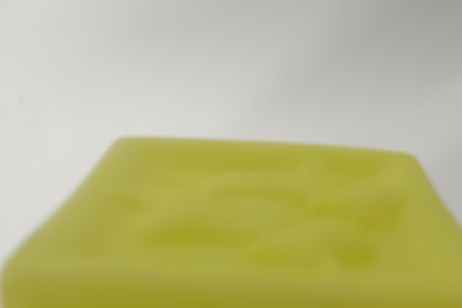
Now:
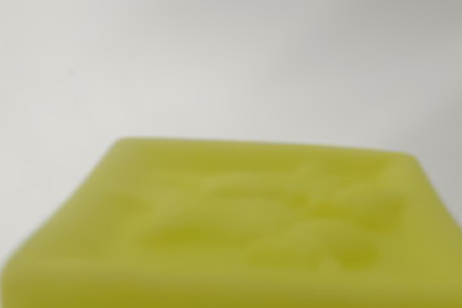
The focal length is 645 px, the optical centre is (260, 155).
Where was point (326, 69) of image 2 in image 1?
[339, 97]
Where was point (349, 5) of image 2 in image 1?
[368, 17]
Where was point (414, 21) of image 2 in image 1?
[449, 36]
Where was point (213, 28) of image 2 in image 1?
[199, 46]
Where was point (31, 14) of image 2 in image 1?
out of view
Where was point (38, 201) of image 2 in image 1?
out of view
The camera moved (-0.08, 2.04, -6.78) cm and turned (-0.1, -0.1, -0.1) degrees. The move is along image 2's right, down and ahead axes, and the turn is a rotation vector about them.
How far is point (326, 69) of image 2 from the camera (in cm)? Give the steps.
Match in image 1: (339, 97)
Lens distortion: small
Corrected for the turn = (339, 97) rotated by (0.1, 0.1, 0.1) degrees = (340, 96)
Shift in y = 96 - 69 = 27 px
Pixels from centre = 96 - 155 = -59 px
Depth = (focal length * move down - pixels from centre * move ahead) / shift = (645 * 2.04 - (-59) * (-6.78)) / 27 = (1315.8 - 400.02) / 27 = 915.78 / 27 = 33.9 cm
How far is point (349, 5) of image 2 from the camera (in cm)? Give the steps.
Match in image 1: (368, 17)
Lens distortion: small
Corrected for the turn = (368, 17) rotated by (0.1, 0.1, 0.1) degrees = (369, 16)
Shift in x = 369 - 349 = 20 px
Pixels from centre = 369 - 260 = 109 px
Depth = (focal length * move right - pixels from centre * move ahead) / shift = (645 * (-0.08) - 109 * (-6.78)) / 20 = (-51.6 - (-739.02)) / 20 = 687.42 / 20 = 34.4 cm
